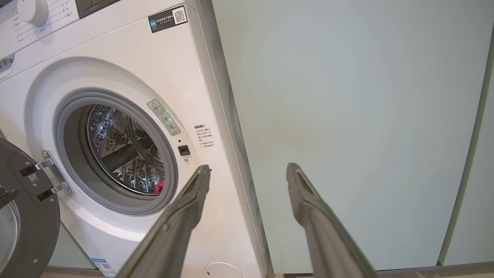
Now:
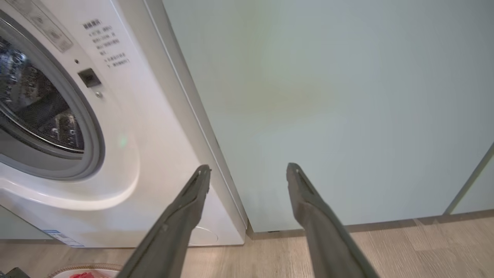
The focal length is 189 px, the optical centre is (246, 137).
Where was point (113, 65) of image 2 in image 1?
[204, 146]
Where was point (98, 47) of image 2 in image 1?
[198, 137]
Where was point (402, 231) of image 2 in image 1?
out of view
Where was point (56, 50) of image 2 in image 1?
[169, 134]
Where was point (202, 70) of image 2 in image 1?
[253, 151]
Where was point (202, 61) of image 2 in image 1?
[253, 147]
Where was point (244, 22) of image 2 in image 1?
[279, 130]
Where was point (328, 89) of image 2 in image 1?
[327, 165]
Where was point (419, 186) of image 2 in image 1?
[407, 237]
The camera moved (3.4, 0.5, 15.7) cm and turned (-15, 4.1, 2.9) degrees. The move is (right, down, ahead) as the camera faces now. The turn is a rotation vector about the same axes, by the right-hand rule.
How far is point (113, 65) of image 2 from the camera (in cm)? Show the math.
Match in image 1: (204, 146)
Lens distortion: small
Corrected for the turn = (204, 146) rotated by (15, -4.1, -2.9) degrees = (188, 98)
Shift in x = 188 - 113 = 75 px
Pixels from centre = 188 - 246 = -58 px
Depth = (focal length · move right - pixels from centre · move ahead) / shift = (189 · 3.4 - (-58) · 15.7) / 75 = (642.6 - (-910.6)) / 75 = 1553.2 / 75 = 20.7 cm
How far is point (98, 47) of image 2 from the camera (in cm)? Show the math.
Match in image 1: (198, 137)
Lens distortion: too large to triangulate
Estimated depth ≈ 19.2 cm
